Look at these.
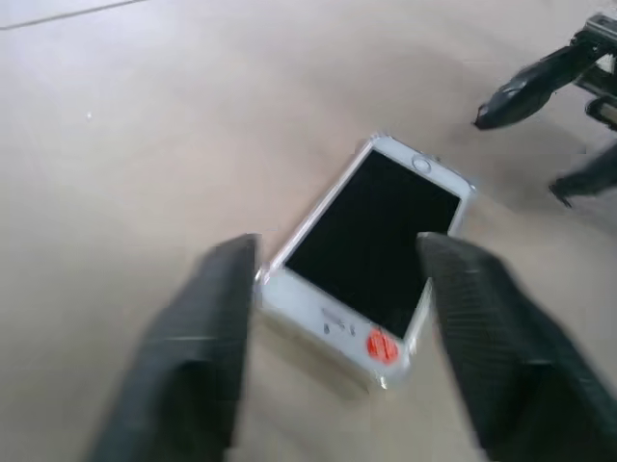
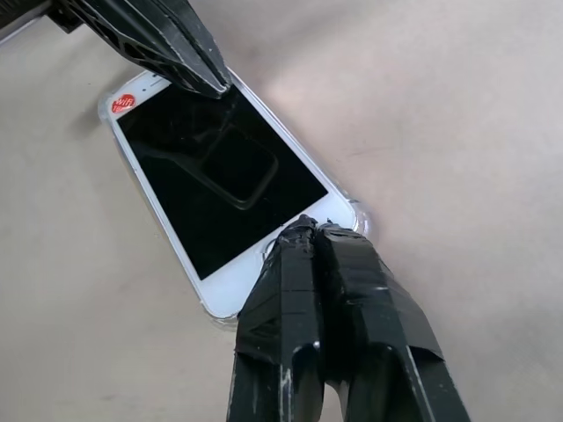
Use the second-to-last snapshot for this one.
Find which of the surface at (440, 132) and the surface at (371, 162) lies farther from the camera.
The surface at (440, 132)
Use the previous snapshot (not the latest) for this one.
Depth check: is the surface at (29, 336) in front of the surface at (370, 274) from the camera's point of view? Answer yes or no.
Yes
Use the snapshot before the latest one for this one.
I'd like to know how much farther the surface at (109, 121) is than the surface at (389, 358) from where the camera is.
Roughly 0.031 m
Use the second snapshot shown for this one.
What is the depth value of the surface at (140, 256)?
Roughly 0.133 m
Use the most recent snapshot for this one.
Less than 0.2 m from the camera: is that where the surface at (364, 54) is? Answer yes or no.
Yes
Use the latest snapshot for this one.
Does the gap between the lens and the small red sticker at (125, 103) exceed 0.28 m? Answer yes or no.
No
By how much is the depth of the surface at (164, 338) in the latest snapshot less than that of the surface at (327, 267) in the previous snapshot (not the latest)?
0.020 m
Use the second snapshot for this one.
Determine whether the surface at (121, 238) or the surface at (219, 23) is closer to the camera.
The surface at (121, 238)
